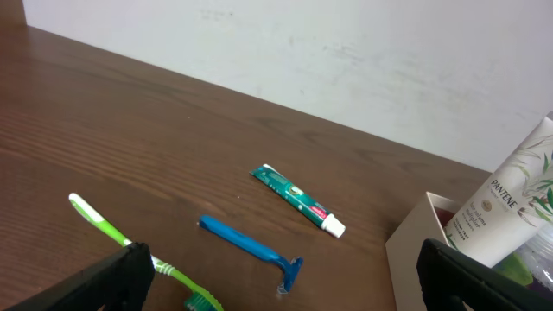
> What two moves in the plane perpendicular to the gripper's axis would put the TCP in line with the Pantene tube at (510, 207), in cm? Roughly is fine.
20 cm to the right / 7 cm down
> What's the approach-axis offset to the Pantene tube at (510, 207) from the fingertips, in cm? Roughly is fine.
12 cm
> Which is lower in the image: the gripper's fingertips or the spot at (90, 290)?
the spot at (90, 290)
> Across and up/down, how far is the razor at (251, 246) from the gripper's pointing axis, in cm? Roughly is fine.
3 cm to the left / 13 cm down
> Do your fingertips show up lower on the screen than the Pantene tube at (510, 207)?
yes
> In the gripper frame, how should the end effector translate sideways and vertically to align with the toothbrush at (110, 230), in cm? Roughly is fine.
16 cm to the left / 10 cm down
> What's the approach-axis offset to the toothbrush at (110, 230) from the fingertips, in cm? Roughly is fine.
13 cm
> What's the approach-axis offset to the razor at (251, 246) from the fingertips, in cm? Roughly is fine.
14 cm
